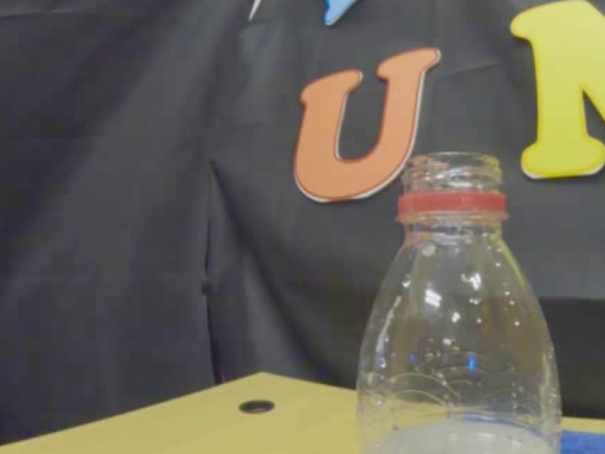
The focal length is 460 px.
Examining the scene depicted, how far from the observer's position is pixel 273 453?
0.474m

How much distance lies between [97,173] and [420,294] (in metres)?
1.162

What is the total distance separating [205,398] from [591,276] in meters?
0.647

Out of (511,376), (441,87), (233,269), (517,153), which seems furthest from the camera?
(233,269)

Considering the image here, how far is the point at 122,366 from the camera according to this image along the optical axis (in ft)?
3.295

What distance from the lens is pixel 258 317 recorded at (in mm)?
980

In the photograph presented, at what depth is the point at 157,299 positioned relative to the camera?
42.65 inches

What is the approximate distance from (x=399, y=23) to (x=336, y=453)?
2.771 ft

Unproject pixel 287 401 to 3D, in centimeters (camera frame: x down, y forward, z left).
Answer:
(30.7, 67.2, 3.8)

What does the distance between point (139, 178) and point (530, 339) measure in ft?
3.821

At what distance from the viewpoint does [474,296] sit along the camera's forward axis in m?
0.100

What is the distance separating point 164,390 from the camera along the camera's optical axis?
1031mm

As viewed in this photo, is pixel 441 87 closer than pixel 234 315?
Yes

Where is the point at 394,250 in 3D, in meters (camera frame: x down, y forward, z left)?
(0.040, 0.682, -0.141)

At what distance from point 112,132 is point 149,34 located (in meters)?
0.377

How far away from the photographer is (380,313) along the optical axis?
0.113 meters

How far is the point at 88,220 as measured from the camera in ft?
3.475

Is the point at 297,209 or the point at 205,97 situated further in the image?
the point at 205,97

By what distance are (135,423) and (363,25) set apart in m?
0.944

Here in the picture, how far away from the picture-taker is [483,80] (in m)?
0.613

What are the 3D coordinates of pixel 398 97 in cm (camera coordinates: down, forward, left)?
(-26.1, 75.3, -15.2)

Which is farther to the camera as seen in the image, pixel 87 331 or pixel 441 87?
pixel 87 331

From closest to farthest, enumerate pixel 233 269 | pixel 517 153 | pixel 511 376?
pixel 511 376 < pixel 517 153 < pixel 233 269
